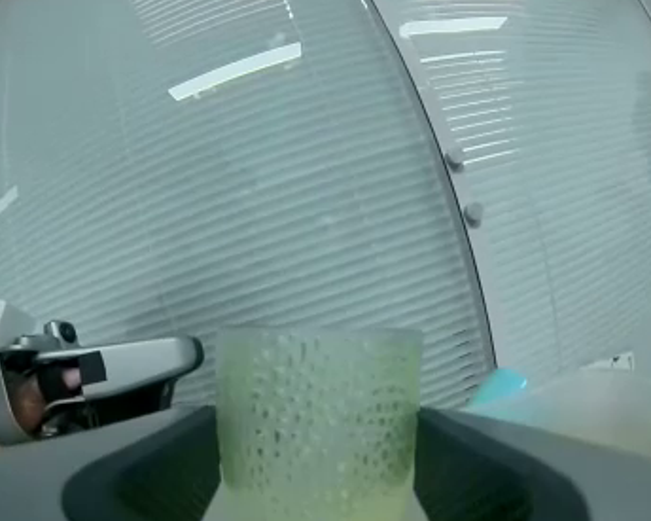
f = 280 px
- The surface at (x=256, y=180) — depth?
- Around 45.3 centimetres.
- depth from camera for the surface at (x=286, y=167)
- Around 45.5 centimetres.
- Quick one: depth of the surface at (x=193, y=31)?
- Around 43.7 centimetres.
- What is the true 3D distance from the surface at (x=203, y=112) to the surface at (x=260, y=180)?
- Around 16.5 centimetres.
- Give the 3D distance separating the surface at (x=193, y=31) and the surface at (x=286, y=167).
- Around 34.5 centimetres.
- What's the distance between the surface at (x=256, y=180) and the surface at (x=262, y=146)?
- Around 5.9 centimetres.
